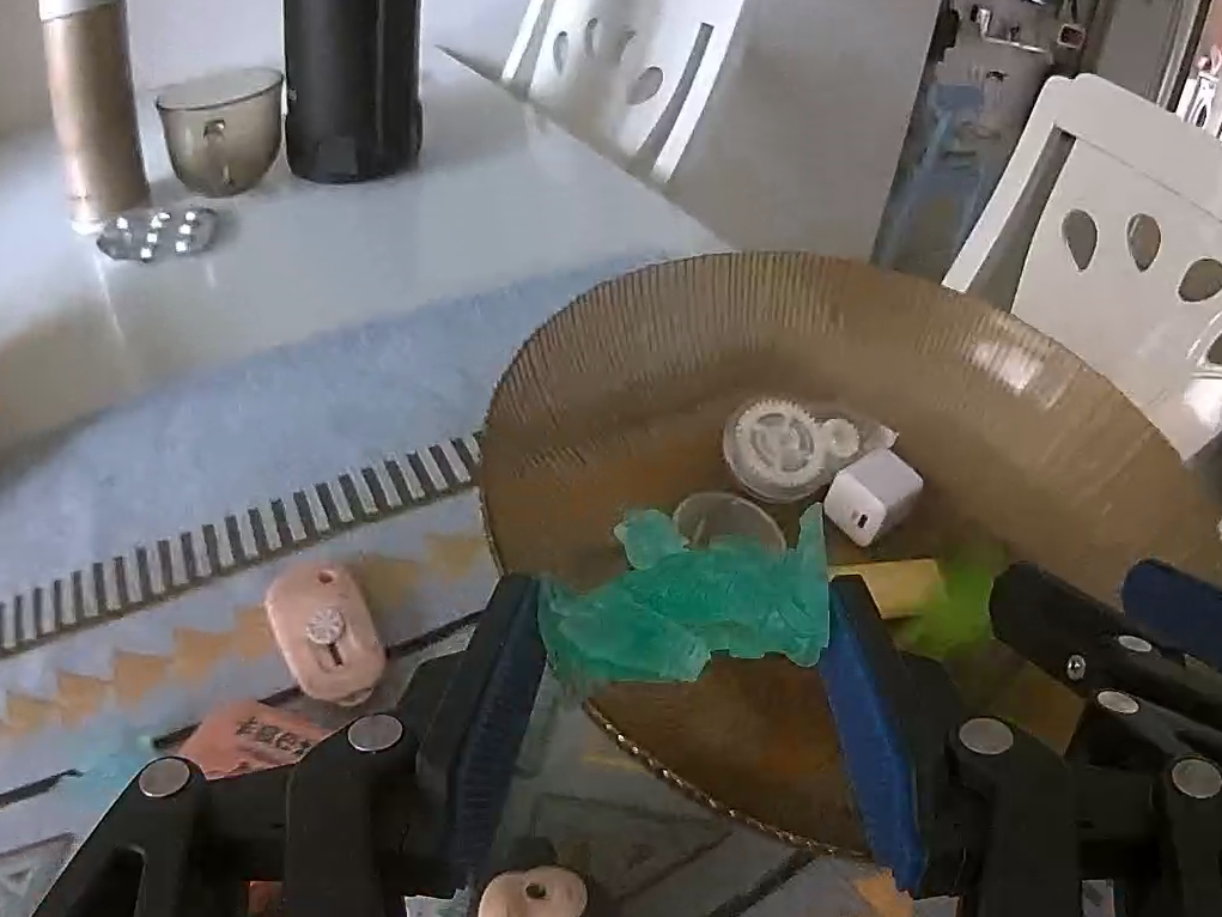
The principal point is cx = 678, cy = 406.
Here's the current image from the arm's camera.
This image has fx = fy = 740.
(1) How many inches is the translucent teal toy from the camera along each axis? The axes are x right, y down, z forward; give signed x, y, z.
Solution: (0.1, 1.2, 4.3)
(2) position of the white gear wrt camera, x right, y down, z forward, units inches?
Solution: (1.6, 0.7, 12.1)
(3) Relative to the camera, what is the 3D location of the orange card? Give three values in inches along the axes x right, y down, z forward.
Solution: (-4.7, 3.7, 6.6)
(4) camera frame is x right, y down, z forward. where is the pink gadget, in inches?
Solution: (-4.5, 2.9, 8.5)
